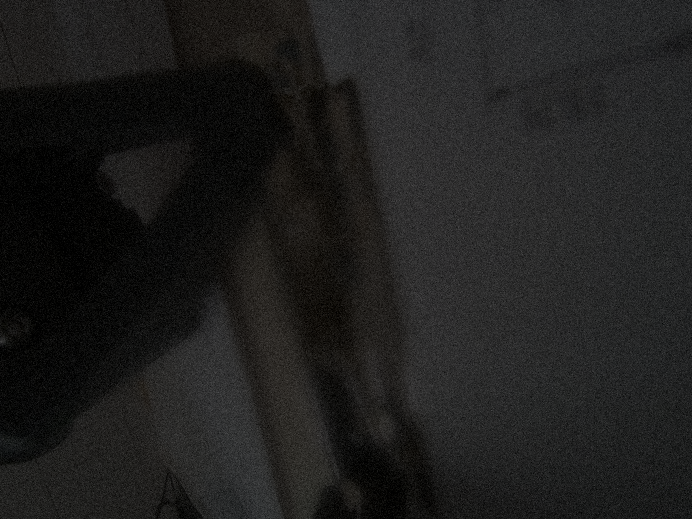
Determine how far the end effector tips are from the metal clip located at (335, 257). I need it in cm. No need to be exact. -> approx. 5 centimeters
